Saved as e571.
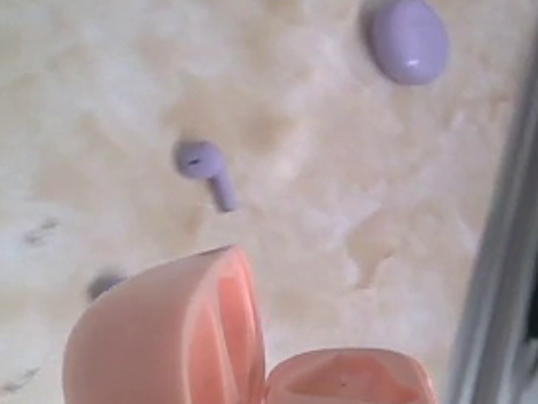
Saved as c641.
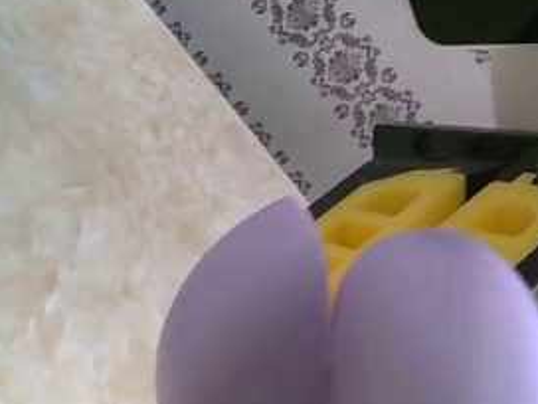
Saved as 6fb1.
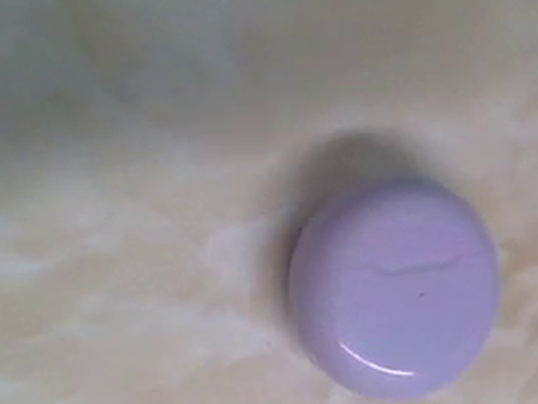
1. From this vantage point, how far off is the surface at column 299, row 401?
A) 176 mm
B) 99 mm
A)
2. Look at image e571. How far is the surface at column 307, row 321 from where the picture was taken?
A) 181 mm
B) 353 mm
B)
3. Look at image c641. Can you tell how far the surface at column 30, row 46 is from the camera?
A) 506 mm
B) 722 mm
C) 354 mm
A)
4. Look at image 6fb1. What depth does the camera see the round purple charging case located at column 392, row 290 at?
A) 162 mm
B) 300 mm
A)
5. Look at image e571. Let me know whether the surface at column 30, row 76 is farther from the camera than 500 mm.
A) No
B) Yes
A)
